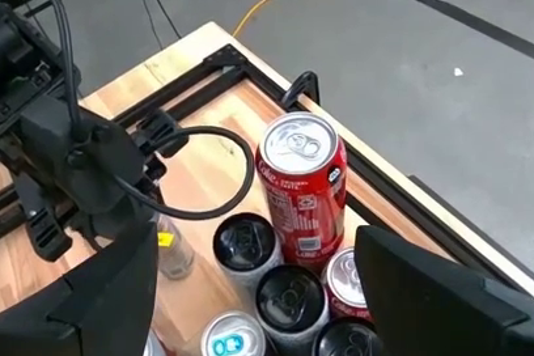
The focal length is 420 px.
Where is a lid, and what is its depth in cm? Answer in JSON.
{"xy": [291, 292], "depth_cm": 32.6}
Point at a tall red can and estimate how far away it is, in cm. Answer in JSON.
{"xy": [300, 156], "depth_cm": 28.5}
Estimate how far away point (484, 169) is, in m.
1.487
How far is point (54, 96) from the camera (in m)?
0.302
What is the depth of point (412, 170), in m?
1.539
